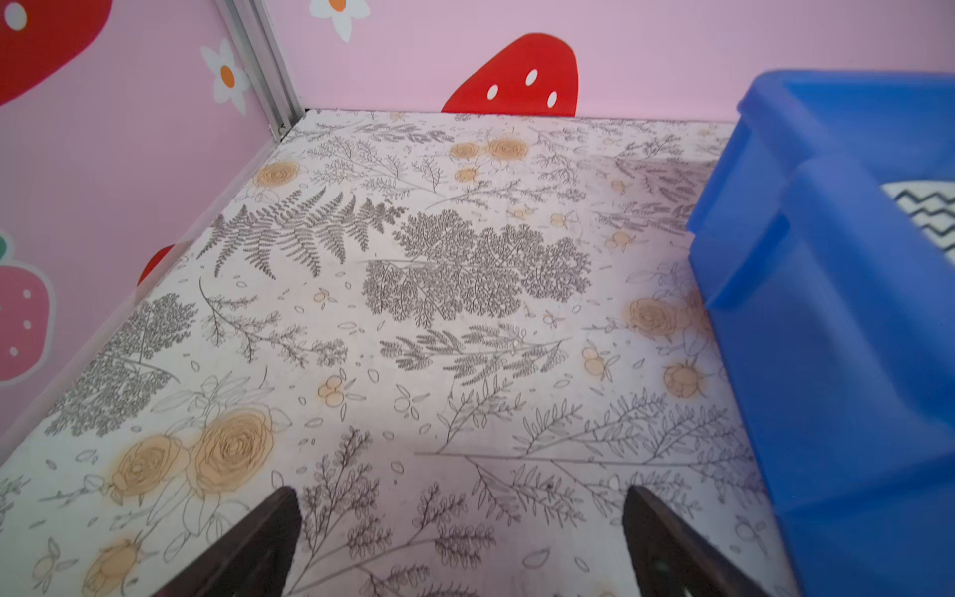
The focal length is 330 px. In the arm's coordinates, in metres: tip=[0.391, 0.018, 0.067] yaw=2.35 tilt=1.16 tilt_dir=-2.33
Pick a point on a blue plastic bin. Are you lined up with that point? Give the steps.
Blue plastic bin: at (820, 303)
Going straight down, the gripper lands at: (470, 540)
Offset right in the picture ≈ 0.128 m
Offset up in the picture ≈ 0.056 m
Picture right, in the arm's axes = (cos(yaw), sin(yaw)) = (cos(2.35), sin(2.35)) = (-0.703, 0.711)
Picture up, in the arm's axes = (-sin(yaw), cos(yaw)) = (-0.711, -0.703)
Move = offset right × picture right + offset up × picture up = 0.128 × (-0.703, 0.711) + 0.056 × (-0.711, -0.703) = (-0.130, 0.052) m
Target = tip + move = (0.391, 0.018) + (-0.130, 0.052) = (0.261, 0.070) m
Length of the move = √((-0.130)² + 0.052²) = 0.140 m
Lined up (within 0.02 m)? 0.140 ≥ 0.02, so no
